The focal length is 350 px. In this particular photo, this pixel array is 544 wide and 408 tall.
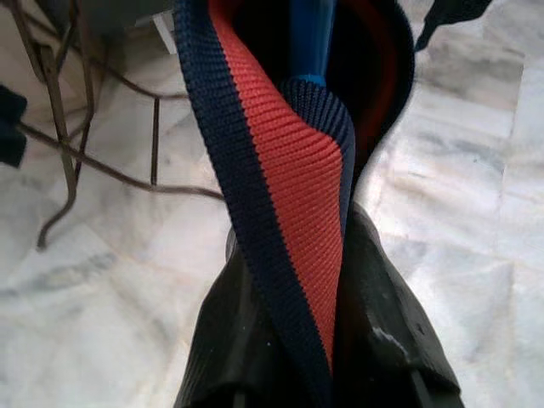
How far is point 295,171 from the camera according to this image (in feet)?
0.185

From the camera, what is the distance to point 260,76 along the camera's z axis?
0.190ft

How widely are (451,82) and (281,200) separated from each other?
1.274 m

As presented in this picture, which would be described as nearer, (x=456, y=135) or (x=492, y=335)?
(x=492, y=335)

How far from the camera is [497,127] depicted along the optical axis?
0.985 metres

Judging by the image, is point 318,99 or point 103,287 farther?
point 103,287

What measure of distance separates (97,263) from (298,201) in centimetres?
106.7

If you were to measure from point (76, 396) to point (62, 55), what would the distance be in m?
0.762

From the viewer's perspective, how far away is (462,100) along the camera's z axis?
3.497 ft

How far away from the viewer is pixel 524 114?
3.258ft

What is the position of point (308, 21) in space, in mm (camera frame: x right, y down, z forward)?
(6, -36, 67)

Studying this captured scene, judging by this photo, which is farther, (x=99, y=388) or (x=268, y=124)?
(x=99, y=388)

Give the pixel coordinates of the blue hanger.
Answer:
(310,34)

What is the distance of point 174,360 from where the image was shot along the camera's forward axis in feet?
2.571

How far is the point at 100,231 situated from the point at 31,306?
10.33 inches

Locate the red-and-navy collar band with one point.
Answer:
(284, 162)

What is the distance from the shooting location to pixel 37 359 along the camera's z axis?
2.787ft

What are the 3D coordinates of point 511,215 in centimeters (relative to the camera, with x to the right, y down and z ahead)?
(58.0, 2.6, 84.0)

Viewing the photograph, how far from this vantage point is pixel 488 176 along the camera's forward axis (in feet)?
2.976
